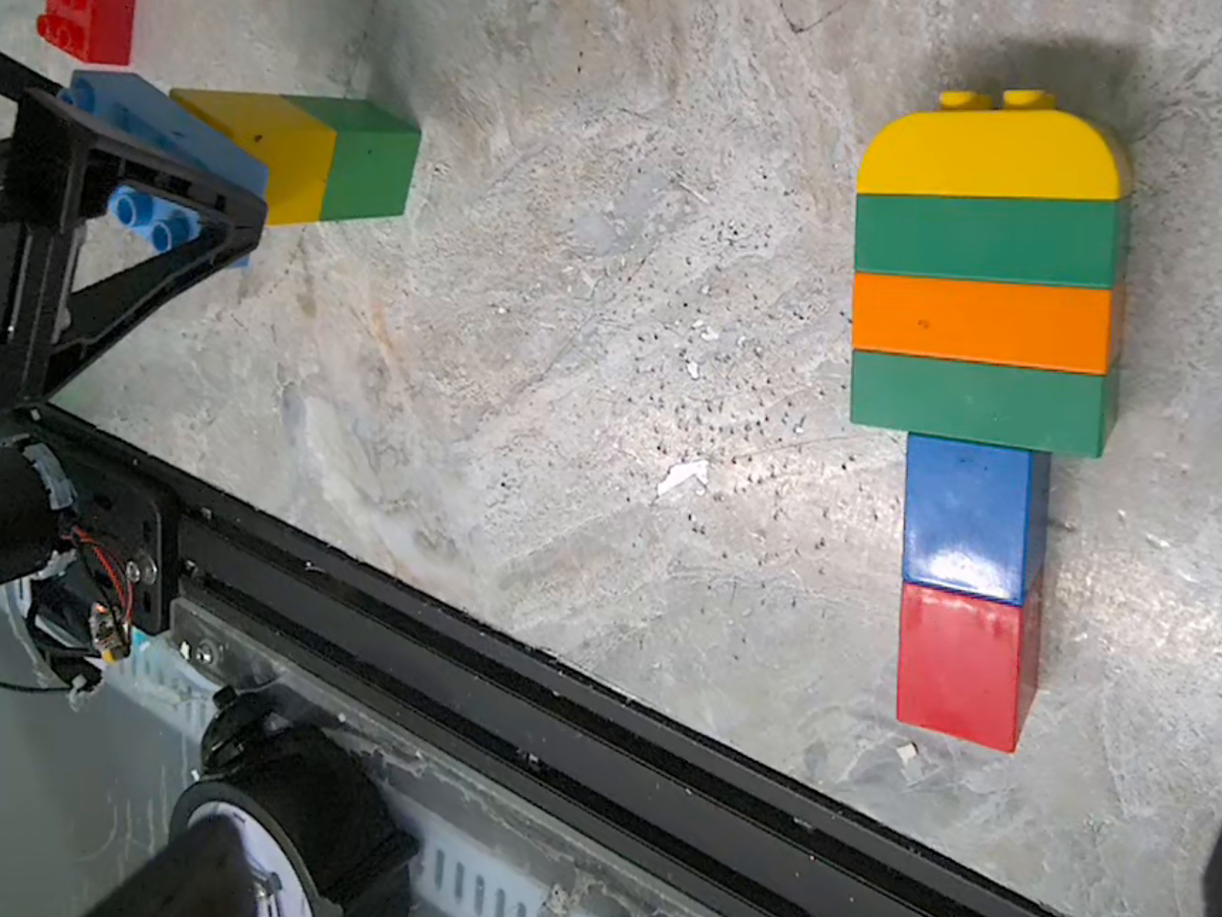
the red lego brick at (969, 643) est. width (m) = 0.036
